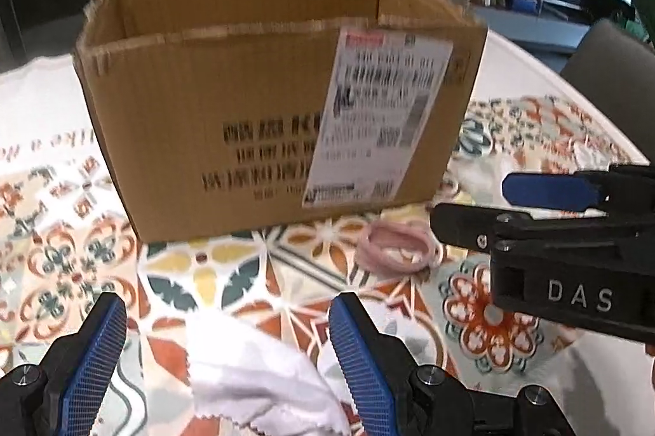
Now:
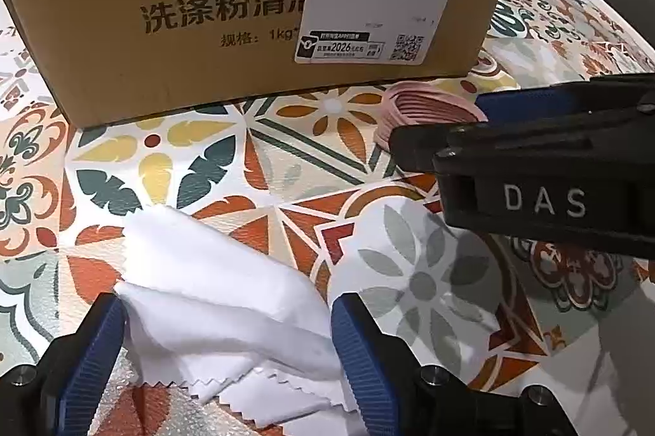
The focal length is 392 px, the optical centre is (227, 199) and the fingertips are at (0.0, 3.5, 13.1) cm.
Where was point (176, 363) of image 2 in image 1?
[223, 404]
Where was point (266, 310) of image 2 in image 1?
[280, 372]
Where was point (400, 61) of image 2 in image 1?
[377, 199]
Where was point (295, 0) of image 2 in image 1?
[304, 169]
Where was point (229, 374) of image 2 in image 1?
[257, 410]
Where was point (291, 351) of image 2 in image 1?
[295, 395]
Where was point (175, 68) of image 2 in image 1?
[221, 211]
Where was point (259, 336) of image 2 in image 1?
[275, 387]
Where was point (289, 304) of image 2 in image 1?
[294, 368]
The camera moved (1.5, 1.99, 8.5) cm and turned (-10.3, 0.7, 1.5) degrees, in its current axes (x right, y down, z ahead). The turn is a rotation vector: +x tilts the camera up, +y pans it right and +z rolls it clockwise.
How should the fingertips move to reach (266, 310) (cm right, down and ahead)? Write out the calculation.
Same point in image 1: (280, 372)
Lens distortion: too large to triangulate
Depth ≈ 12.2 cm
Right of the camera ≈ 1.3 cm
Down from the camera ≈ 3.6 cm
Offset = (right, down, depth) - fingertips = (1.3, 3.6, 12.2) - (0.0, 3.5, 13.1) = (1.3, 0.1, -0.9) cm
Would closing now pinch that exact spot? yes
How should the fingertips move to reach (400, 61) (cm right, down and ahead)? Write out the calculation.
Same point in image 1: (377, 199)
Lens distortion: too large to triangulate
Depth ≈ 17.7 cm
Right of the camera ≈ 8.8 cm
Down from the camera ≈ -7.0 cm
Offset = (right, down, depth) - fingertips = (8.8, -7.0, 17.7) - (0.0, 3.5, 13.1) = (8.8, -10.5, 4.6) cm
Would closing now pinch that exact spot? no
